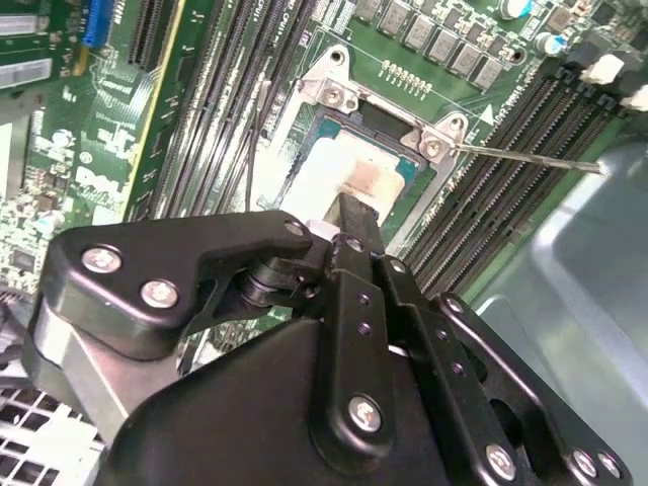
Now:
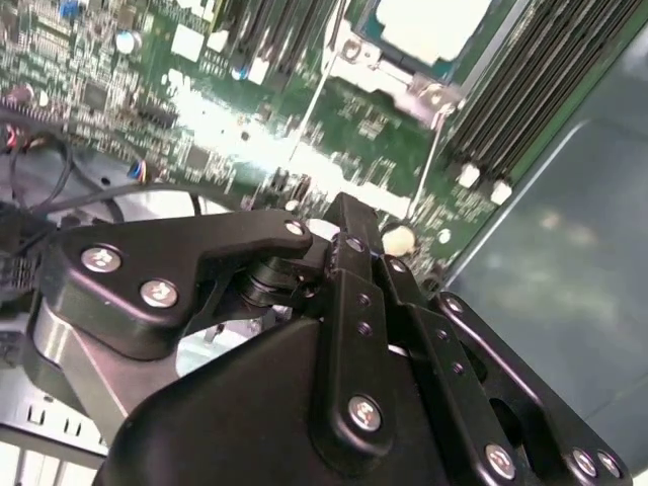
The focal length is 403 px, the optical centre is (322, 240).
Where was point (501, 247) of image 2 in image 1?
hidden
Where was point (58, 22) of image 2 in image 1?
out of view
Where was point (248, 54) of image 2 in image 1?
hidden
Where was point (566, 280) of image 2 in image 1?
hidden
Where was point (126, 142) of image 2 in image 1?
hidden
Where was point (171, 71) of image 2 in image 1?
hidden
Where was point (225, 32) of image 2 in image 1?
hidden
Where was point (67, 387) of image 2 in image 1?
on the gripper
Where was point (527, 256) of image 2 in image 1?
hidden
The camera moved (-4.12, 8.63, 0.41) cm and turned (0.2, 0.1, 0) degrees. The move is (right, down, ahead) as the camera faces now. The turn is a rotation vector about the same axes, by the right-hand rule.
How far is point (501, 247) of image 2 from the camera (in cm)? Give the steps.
Same point in image 1: hidden, so can't triangulate
Depth by eye ≈ 21.6 cm
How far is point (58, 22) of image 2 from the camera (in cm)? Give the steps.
Same point in image 1: out of view, so can't triangulate
Depth by eye ≈ 19.0 cm
